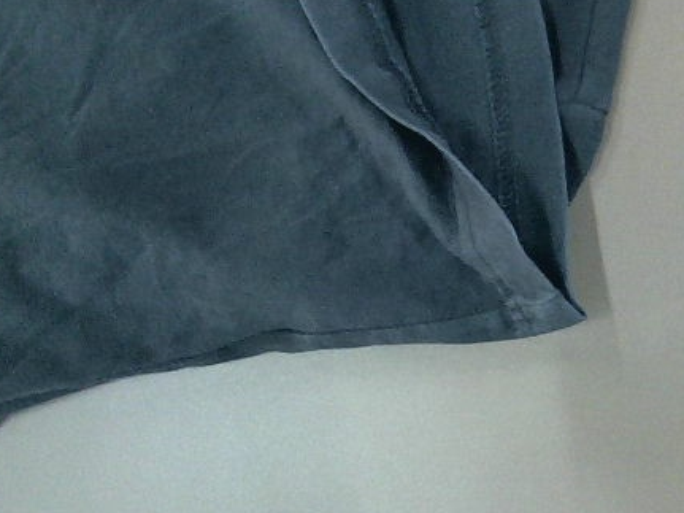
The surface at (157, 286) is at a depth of 12 inches.
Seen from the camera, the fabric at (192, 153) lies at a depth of 11 inches.
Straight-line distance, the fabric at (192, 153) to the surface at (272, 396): 4 inches.
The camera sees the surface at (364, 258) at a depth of 11 inches.
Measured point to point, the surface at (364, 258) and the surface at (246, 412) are 3 inches apart.
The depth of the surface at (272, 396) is 11 inches.
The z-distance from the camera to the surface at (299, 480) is 11 inches.
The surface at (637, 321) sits 10 inches from the camera.
